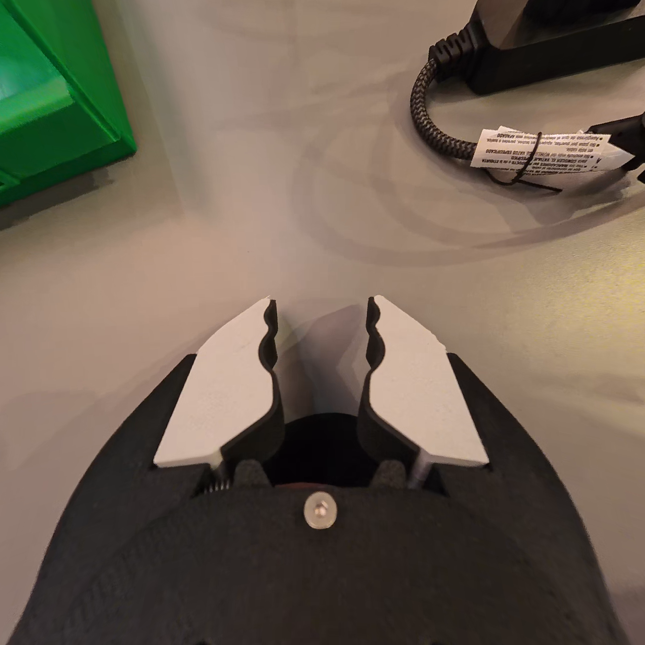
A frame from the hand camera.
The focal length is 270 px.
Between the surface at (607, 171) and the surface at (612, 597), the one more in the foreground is the surface at (612, 597).
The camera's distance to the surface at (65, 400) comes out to 5.6 inches.
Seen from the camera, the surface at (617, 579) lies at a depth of 4.6 inches.
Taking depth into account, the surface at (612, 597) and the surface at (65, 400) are 10.7 inches apart.
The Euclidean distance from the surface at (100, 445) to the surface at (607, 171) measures 11.6 inches.
